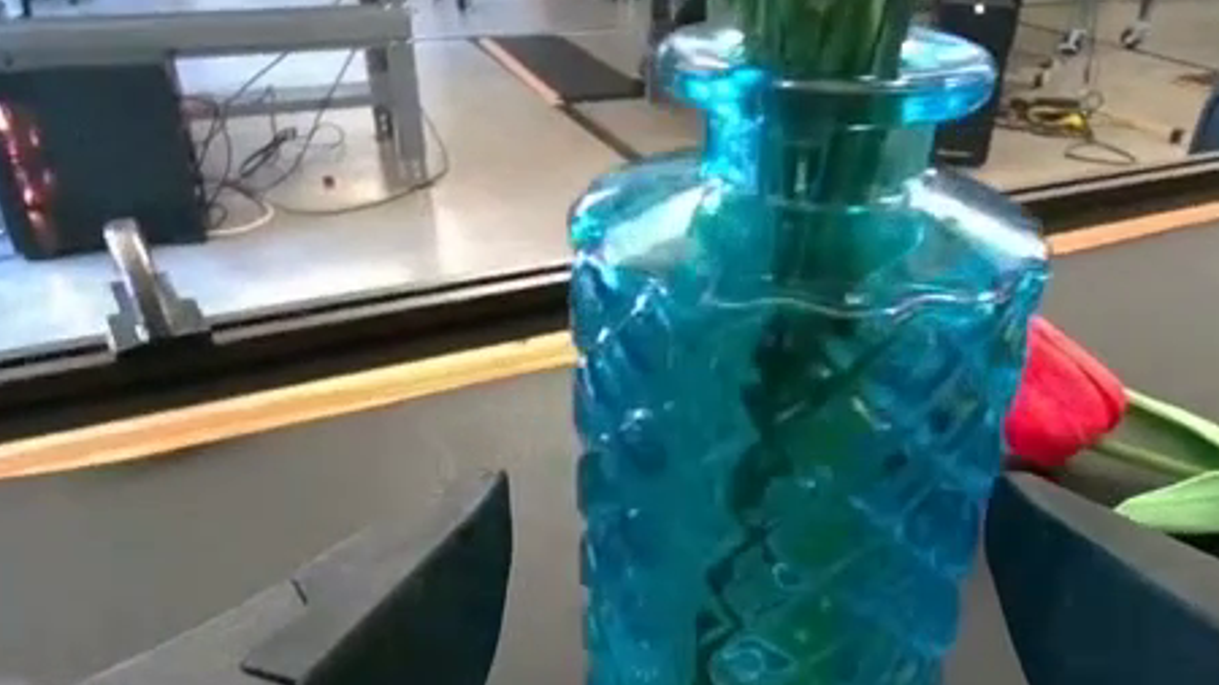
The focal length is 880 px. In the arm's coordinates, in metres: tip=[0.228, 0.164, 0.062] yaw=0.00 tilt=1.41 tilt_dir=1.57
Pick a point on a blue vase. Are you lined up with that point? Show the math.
Blue vase: pixel (789, 423)
Spot straight below the gripper: (761, 517)
Gap right in the picture ≈ 0.001 m
Gap up in the picture ≈ -0.009 m (as if seen from straight overhead; perspective puts the point's pixel above the landing spot)
Picture right, in the arm's axes = (cos(yaw), sin(yaw)) = (cos(0.00), sin(0.00)) = (1.000, 0.000)
Picture up, in the arm's axes = (-sin(yaw), cos(yaw)) = (0.000, 1.000)
Move = gap right · picture right + gap up · picture up = 0.001 · (1.000, 0.000) + (-0.009) · (0.000, 1.000) = (0.001, -0.009) m
New position = tip + move = (0.228, 0.164) + (0.001, -0.009) = (0.229, 0.155) m
Distance to move = √(0.001² + (-0.009)²) = 0.009 m
Lined up (within 0.02 m)? 0.009 < 0.02, so yes
